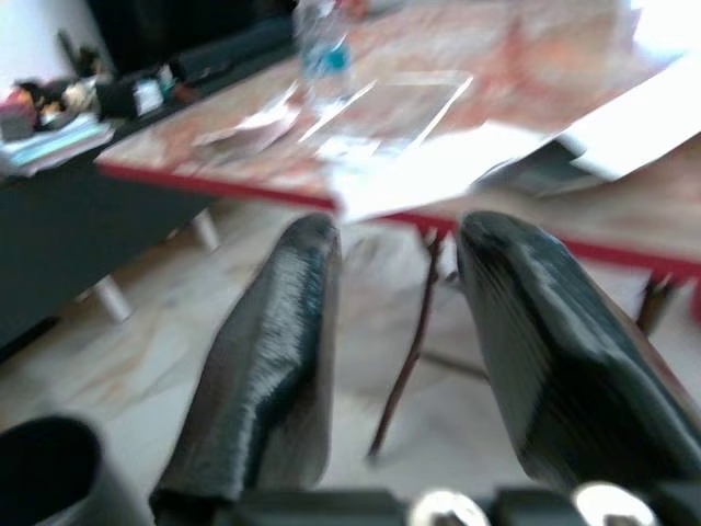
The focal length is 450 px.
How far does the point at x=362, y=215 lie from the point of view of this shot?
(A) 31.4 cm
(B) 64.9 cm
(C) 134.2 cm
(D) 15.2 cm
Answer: (A) 31.4 cm
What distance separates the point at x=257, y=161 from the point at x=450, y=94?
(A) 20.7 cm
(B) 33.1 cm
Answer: (A) 20.7 cm
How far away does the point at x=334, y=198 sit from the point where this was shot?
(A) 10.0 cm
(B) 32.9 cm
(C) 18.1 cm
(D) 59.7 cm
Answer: (B) 32.9 cm
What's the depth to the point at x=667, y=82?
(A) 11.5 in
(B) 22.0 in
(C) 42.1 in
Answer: (A) 11.5 in
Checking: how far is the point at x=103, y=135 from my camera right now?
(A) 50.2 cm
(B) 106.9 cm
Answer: (B) 106.9 cm
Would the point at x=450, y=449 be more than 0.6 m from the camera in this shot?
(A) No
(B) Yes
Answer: (B) Yes
